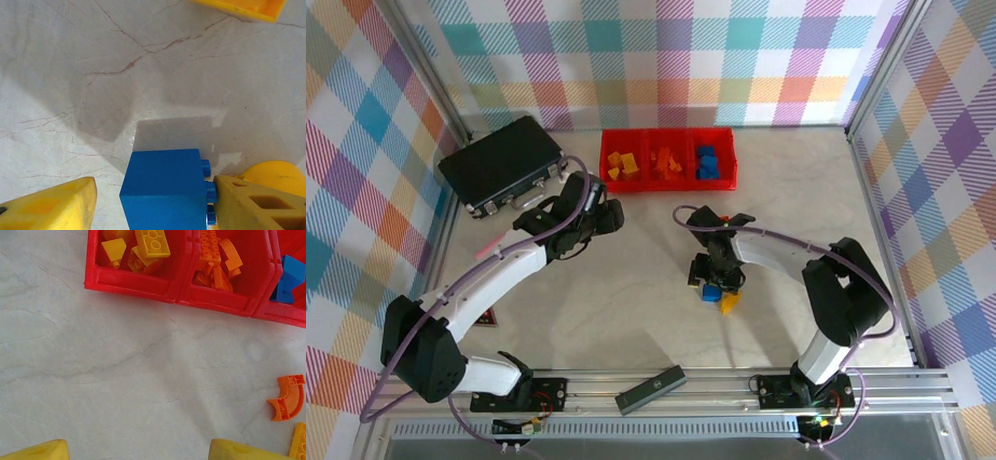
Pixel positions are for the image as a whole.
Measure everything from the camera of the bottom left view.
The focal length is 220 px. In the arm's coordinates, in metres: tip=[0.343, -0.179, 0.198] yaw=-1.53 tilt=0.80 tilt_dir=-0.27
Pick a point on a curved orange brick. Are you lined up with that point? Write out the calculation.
Curved orange brick: pixel (287, 403)
Where the gripper would land if lowered straight down: (91, 442)
Offset right in the image ≈ 0.282 m
Offset up in the image ≈ 0.050 m
Image right, in the arm's axes = (cos(yaw), sin(yaw)) = (cos(-1.53), sin(-1.53)) = (0.041, -0.999)
Image up, in the arm's axes = (-sin(yaw), cos(yaw)) = (0.999, 0.041)
Move = offset right × image right + offset up × image up = 0.282 × (0.041, -0.999) + 0.050 × (0.999, 0.041) = (0.062, -0.280) m
New position = tip + move = (0.343, -0.179) + (0.062, -0.280) = (0.405, -0.459) m
Distance to move = √(0.062² + (-0.280)²) = 0.287 m
Lined up (within 0.02 m)? 0.287 ≥ 0.02, so no
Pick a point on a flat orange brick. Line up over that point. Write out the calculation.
Flat orange brick: pixel (304, 442)
Where the gripper would land if lowered straight down: (91, 442)
Offset right in the image ≈ 0.305 m
Offset up in the image ≈ -0.006 m
Image right, in the arm's axes = (cos(yaw), sin(yaw)) = (cos(-1.53), sin(-1.53)) = (0.041, -0.999)
Image up, in the arm's axes = (-sin(yaw), cos(yaw)) = (0.999, 0.041)
Move = offset right × image right + offset up × image up = 0.305 × (0.041, -0.999) + (-0.006) × (0.999, 0.041) = (0.007, -0.305) m
New position = tip + move = (0.343, -0.179) + (0.007, -0.305) = (0.350, -0.484) m
Distance to move = √(0.007² + (-0.305)²) = 0.305 m
Lined up before moving (within 0.02 m)? 0.305 ≥ 0.02, so no
